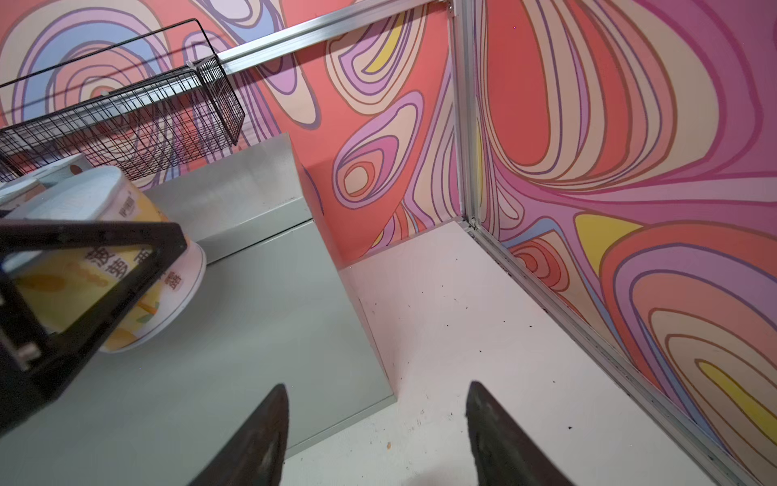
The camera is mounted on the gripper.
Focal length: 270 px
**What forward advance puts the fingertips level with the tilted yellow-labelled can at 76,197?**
It's 7.3cm.

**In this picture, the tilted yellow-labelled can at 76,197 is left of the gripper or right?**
Hmm, left.

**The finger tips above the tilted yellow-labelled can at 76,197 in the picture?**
No.

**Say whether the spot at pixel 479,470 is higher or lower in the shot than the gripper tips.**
In the shot, the spot at pixel 479,470 appears lower than the gripper tips.

